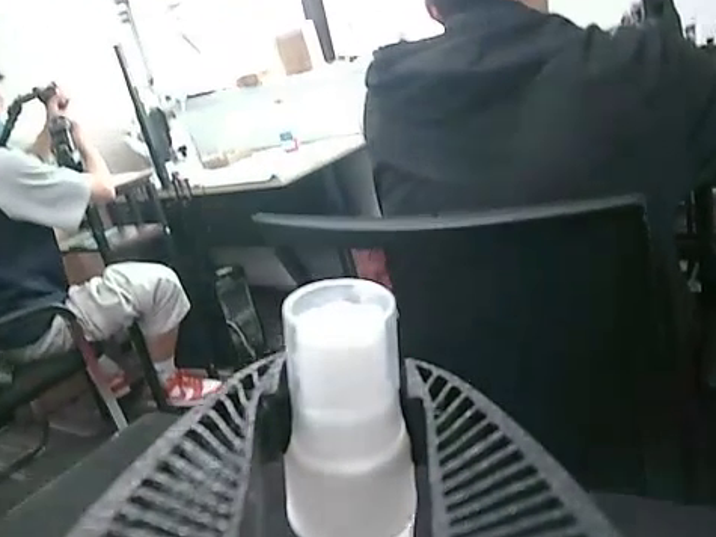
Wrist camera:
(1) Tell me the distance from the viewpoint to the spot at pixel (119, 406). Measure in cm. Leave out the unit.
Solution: 218.7
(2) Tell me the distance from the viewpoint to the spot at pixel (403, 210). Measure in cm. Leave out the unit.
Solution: 83.7
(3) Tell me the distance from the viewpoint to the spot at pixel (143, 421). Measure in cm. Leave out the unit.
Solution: 75.8
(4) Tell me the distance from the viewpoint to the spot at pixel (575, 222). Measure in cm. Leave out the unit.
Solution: 57.3
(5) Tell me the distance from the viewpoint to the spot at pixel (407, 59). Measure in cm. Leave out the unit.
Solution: 79.3
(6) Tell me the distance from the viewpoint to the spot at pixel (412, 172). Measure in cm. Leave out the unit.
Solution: 81.1
